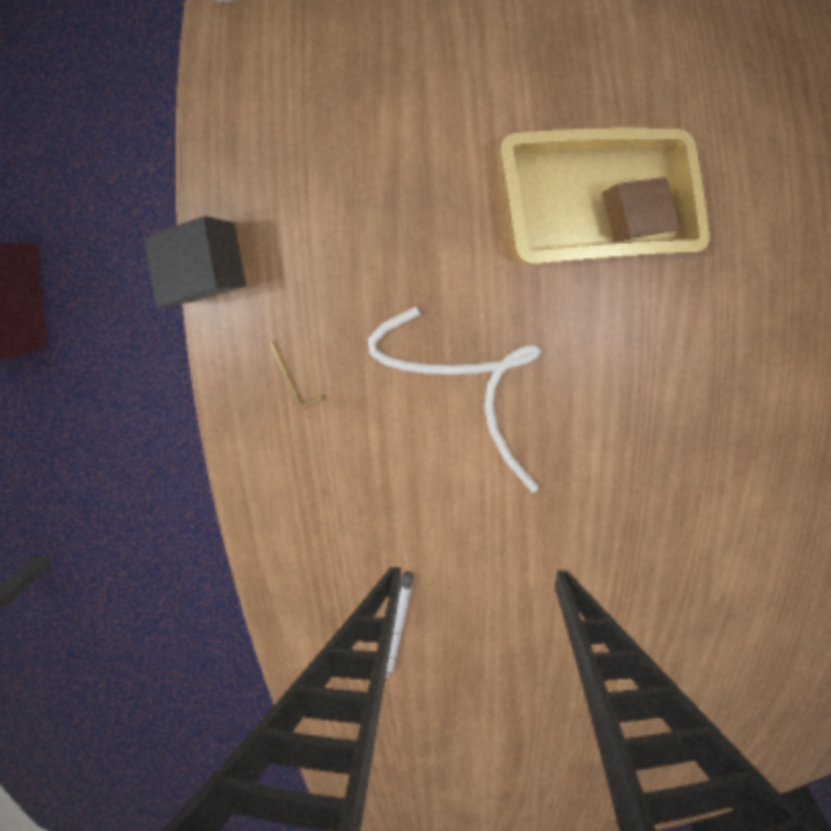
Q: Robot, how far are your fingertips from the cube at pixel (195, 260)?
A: ~0.275 m
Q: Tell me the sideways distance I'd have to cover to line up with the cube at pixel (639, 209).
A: right: 0.113 m
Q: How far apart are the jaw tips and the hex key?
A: ~0.259 m
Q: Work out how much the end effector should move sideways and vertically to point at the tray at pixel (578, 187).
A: right: 0.080 m and up: 0.166 m
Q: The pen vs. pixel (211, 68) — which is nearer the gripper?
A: the pen
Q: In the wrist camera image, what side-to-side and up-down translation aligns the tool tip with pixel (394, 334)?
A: left: 0.052 m and up: 0.056 m
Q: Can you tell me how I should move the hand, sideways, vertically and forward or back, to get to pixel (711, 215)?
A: right: 0.191 m, up: 0.158 m and forward: 0.225 m
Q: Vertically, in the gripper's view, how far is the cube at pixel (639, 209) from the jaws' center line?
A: up: 0.147 m
